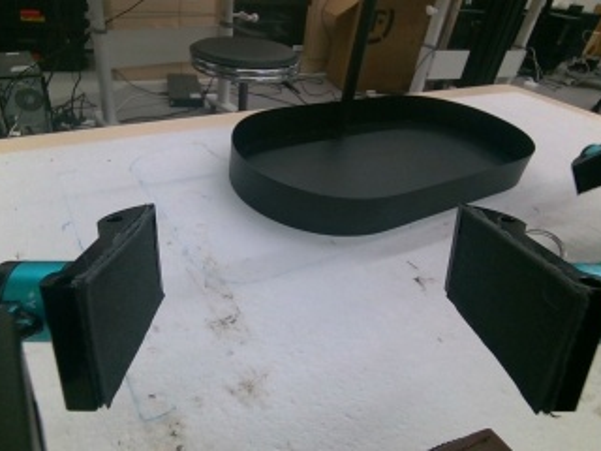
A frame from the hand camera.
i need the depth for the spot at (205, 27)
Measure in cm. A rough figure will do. 187
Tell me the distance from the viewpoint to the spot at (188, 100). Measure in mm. 2113
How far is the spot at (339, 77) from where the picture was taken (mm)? 2752
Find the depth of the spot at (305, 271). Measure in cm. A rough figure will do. 24
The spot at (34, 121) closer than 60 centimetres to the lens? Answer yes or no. no
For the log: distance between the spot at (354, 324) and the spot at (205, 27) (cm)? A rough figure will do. 198
